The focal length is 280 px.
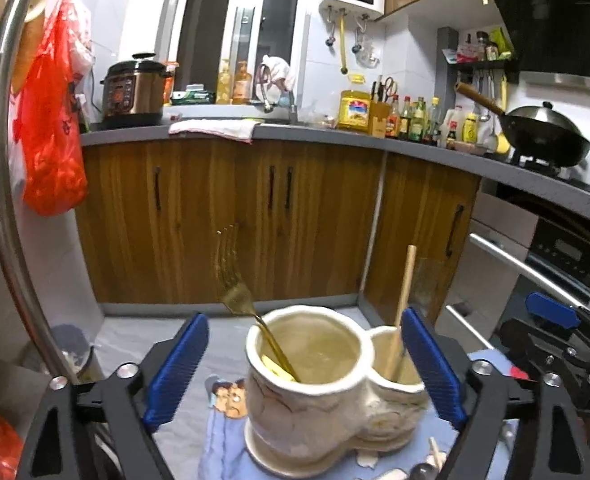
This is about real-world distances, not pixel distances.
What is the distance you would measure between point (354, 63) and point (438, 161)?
39.50 inches

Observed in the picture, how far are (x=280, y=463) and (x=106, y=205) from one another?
0.98 meters

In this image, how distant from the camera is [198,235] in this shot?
96.5cm

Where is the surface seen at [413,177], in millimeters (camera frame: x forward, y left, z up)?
(844, -393, 207)

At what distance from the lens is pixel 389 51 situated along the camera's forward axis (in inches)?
49.33

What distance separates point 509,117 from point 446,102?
0.75m

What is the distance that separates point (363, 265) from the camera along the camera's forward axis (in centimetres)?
119.5

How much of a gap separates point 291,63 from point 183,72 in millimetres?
641

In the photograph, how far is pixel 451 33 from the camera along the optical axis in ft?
3.32

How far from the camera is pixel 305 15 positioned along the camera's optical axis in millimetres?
1221

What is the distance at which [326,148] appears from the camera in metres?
0.95

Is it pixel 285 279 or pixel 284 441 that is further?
pixel 285 279

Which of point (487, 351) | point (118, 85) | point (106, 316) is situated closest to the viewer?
point (487, 351)

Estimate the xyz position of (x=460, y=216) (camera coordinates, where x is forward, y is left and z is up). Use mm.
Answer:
(646, -443, 64)

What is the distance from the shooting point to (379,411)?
180mm

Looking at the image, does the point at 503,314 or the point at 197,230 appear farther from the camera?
the point at 197,230

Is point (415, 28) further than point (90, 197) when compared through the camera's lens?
Yes

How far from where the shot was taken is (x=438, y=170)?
0.72 meters

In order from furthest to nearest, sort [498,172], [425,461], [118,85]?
[118,85] > [498,172] > [425,461]

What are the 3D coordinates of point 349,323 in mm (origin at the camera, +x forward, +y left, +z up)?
(195, -39, -62)

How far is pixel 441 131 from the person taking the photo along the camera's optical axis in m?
1.15

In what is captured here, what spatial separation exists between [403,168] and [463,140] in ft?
1.78

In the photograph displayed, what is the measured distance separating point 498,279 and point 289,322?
57.9cm
